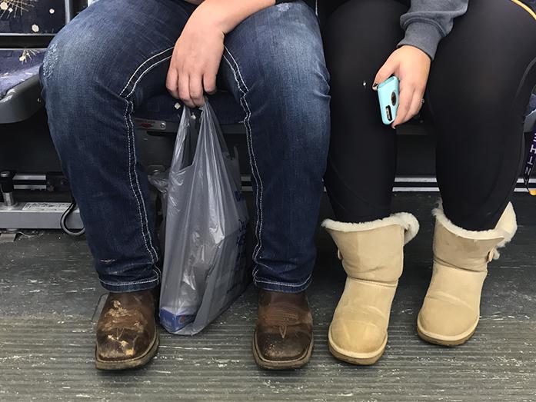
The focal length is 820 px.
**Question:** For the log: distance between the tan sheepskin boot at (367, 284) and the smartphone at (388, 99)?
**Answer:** About 0.33 meters

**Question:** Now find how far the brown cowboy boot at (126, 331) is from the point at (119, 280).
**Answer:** About 0.10 meters

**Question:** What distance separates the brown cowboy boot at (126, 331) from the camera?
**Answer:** About 1.35 meters

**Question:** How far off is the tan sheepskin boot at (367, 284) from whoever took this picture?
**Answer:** About 1.41 meters

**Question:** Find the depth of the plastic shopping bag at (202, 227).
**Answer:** About 1.41 meters

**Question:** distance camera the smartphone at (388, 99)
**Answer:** About 1.28 meters

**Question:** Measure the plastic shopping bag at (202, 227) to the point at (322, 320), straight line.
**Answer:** About 0.29 meters

